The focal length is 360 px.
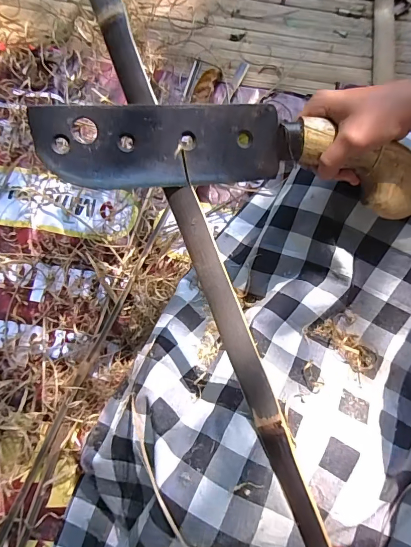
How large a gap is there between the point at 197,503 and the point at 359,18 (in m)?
0.852

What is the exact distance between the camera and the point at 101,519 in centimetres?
47.0

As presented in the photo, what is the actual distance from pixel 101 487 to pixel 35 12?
0.822 metres

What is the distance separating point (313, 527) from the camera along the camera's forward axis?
12.64 inches

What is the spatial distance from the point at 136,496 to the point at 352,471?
241 mm

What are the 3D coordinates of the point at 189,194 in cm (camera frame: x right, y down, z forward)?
(-1.4, -7.2, 32.6)

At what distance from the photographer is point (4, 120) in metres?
0.607

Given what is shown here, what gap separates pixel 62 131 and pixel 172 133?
0.090 metres

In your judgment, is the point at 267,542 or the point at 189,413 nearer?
the point at 267,542

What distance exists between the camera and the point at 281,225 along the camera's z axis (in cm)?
43.4

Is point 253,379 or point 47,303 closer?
point 253,379

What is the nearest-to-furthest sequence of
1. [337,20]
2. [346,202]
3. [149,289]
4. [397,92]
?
1. [397,92]
2. [346,202]
3. [149,289]
4. [337,20]

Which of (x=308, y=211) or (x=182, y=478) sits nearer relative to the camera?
(x=182, y=478)

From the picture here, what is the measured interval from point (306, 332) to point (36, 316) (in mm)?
384

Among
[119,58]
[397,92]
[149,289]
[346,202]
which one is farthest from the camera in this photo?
[149,289]

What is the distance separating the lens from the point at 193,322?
45.7 centimetres

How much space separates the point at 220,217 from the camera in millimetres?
576

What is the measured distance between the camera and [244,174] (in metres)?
0.337

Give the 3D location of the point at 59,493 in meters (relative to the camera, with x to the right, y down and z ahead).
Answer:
(-0.189, 0.287, 0.493)

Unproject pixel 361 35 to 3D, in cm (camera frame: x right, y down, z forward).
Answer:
(30.5, -46.4, 67.5)

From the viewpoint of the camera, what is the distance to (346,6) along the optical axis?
27.37 inches

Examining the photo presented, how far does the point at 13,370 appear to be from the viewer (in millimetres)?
524

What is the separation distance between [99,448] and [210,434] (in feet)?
0.534
